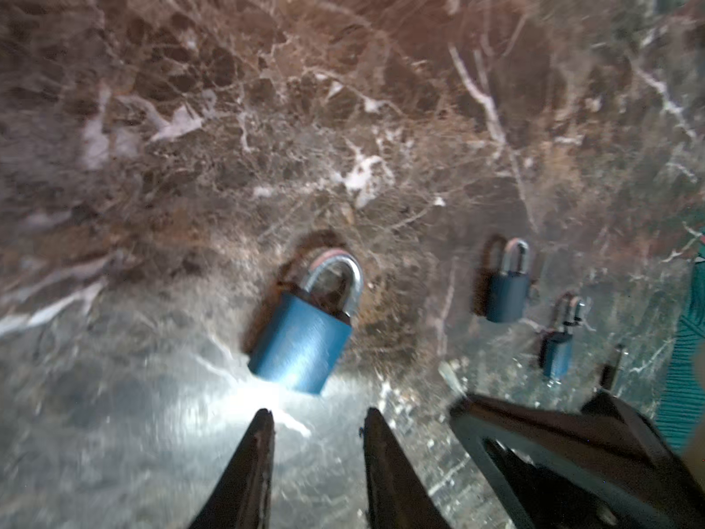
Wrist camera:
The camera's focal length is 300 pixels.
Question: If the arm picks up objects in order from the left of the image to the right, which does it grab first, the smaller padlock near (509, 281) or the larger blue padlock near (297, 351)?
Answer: the larger blue padlock

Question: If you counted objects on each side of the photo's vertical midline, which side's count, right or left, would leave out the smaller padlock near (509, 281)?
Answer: left

